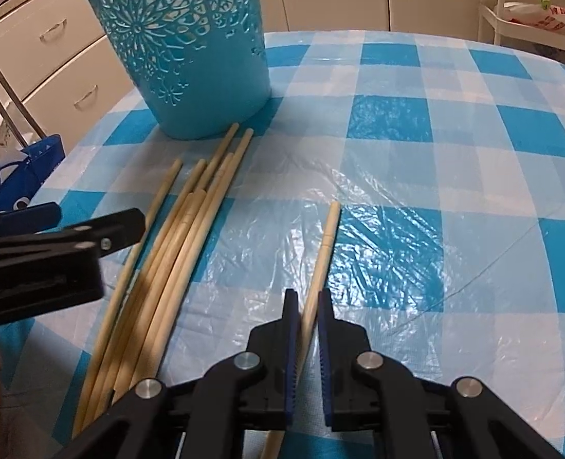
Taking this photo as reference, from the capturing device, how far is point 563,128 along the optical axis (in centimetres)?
15.8

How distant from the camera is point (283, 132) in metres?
0.212

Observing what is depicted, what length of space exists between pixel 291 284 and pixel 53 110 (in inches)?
49.96

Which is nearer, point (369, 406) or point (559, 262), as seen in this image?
point (369, 406)

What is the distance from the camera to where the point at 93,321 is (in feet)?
0.483

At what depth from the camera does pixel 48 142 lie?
0.563 metres

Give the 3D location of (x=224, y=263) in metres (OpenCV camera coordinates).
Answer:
(-0.029, 0.017, 0.155)

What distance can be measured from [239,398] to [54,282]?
2.88 inches

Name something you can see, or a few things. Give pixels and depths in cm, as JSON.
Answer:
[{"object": "table", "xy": [487, 198], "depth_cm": 14.3}]

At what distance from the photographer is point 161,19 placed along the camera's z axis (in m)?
0.147

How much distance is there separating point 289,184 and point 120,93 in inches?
55.50

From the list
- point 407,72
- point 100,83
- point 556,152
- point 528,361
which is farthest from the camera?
point 100,83

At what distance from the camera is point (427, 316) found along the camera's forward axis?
0.116m

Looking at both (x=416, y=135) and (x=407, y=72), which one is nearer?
(x=416, y=135)

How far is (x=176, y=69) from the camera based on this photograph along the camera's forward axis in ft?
0.586

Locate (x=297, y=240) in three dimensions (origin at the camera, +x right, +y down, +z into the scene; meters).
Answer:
(0.007, 0.006, 0.154)

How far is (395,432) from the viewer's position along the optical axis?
4.8 centimetres

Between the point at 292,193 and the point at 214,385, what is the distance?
0.412ft
